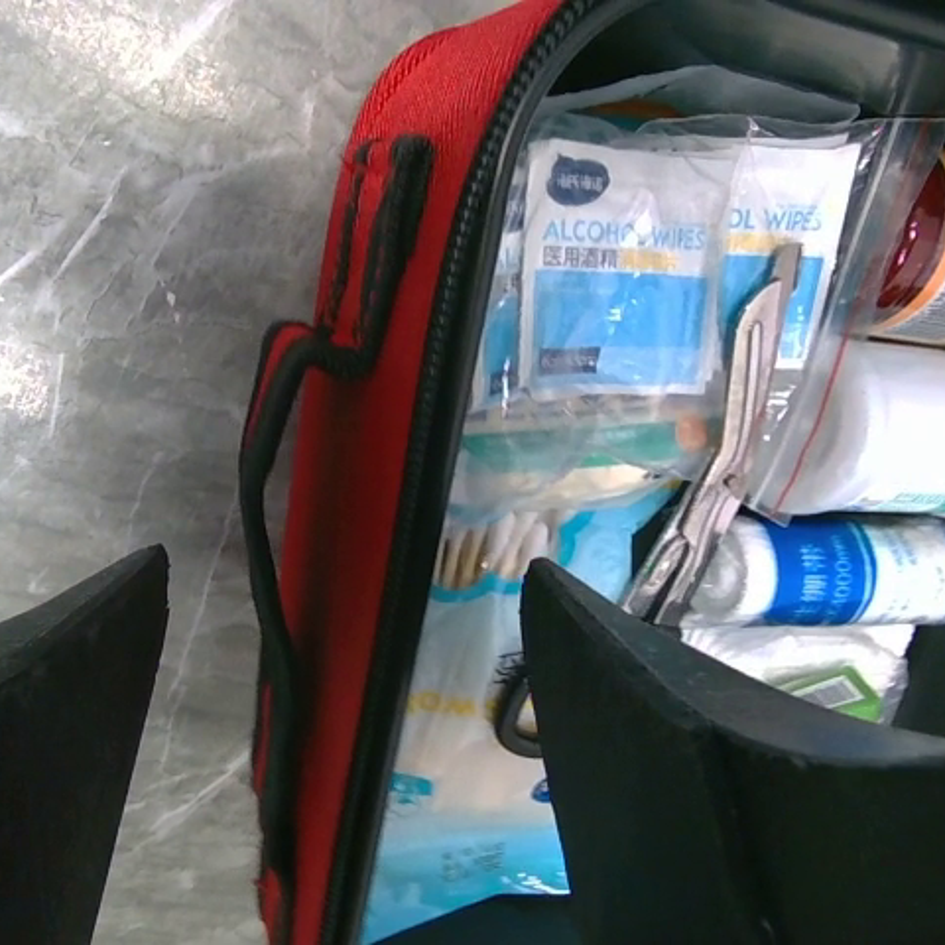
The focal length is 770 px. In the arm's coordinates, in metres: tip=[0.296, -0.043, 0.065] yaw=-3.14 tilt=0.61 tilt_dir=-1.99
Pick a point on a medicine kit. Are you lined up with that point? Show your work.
Medicine kit: pixel (658, 329)
Where the gripper would land, going straight down: (299, 489)
Gap right in the picture ≈ 0.070 m
Gap up in the picture ≈ 0.043 m
Picture right, in the arm's axes = (cos(yaw), sin(yaw)) = (cos(-3.14), sin(-3.14)) = (-1.000, -0.002)
Picture up, in the arm's axes = (-sin(yaw), cos(yaw)) = (0.002, -1.000)
Move = gap right × picture right + gap up × picture up = 0.070 × (-1.000, -0.002) + 0.043 × (0.002, -1.000) = (-0.070, -0.043) m
Goal = tip + move = (0.296, -0.043) + (-0.070, -0.043) = (0.226, -0.086) m
Distance to move = √((-0.070)² + (-0.043)²) = 0.082 m
Lined up (within 0.02 m)? 0.082 ≥ 0.02, so no
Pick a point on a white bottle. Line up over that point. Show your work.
White bottle: pixel (908, 441)
Where the gripper would land, going straight down: (299, 489)
Gap right in the picture ≈ 0.139 m
Gap up in the picture ≈ 0.016 m
Picture right, in the arm's axes = (cos(yaw), sin(yaw)) = (cos(-3.14), sin(-3.14)) = (-1.000, -0.002)
Picture up, in the arm's axes = (-sin(yaw), cos(yaw)) = (0.002, -1.000)
Move = gap right × picture right + gap up × picture up = 0.139 × (-1.000, -0.002) + 0.016 × (0.002, -1.000) = (-0.139, -0.016) m
Goal = tip + move = (0.296, -0.043) + (-0.139, -0.016) = (0.157, -0.059) m
Distance to move = √((-0.139)² + (-0.016)²) = 0.140 m
Lined up before moving (within 0.02 m)? 0.140 ≥ 0.02, so no
